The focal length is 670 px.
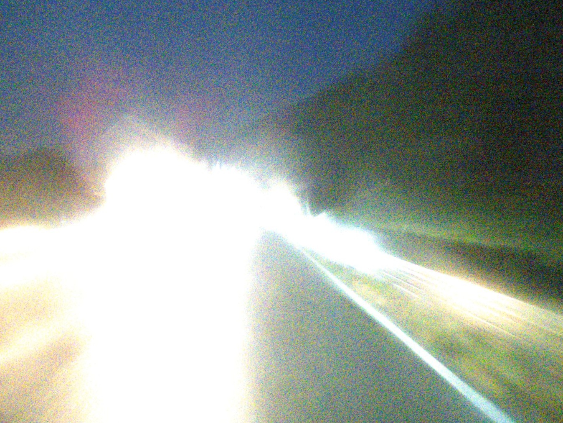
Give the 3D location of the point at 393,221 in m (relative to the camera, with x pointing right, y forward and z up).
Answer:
(4.23, 25.54, -0.37)

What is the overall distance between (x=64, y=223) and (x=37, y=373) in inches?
800

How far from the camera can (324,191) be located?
78724 millimetres

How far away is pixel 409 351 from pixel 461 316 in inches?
47.2

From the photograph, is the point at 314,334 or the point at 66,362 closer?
the point at 66,362

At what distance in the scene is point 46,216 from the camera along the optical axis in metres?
23.0

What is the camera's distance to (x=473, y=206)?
749 inches

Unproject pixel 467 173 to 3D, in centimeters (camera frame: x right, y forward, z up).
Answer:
(637, 2315, 123)

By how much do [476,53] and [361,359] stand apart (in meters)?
25.9

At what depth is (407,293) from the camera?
11385 millimetres

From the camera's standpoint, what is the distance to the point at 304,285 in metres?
13.8

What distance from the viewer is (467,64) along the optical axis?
3040 cm

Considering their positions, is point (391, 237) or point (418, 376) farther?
point (391, 237)

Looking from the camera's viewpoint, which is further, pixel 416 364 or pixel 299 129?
pixel 299 129

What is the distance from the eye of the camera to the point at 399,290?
11.5 m

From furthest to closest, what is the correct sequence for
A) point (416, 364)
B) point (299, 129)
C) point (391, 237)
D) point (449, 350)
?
point (299, 129) → point (391, 237) → point (449, 350) → point (416, 364)

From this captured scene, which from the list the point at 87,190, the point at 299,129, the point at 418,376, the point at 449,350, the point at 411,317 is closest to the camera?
the point at 418,376

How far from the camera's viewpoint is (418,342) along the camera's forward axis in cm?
803

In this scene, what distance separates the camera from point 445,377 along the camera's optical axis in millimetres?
6606

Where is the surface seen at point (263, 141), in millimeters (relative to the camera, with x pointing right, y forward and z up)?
(-2080, 78404, 7741)

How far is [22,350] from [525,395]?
4.88m

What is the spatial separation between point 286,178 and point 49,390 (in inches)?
2884

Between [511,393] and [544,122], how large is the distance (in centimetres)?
1379
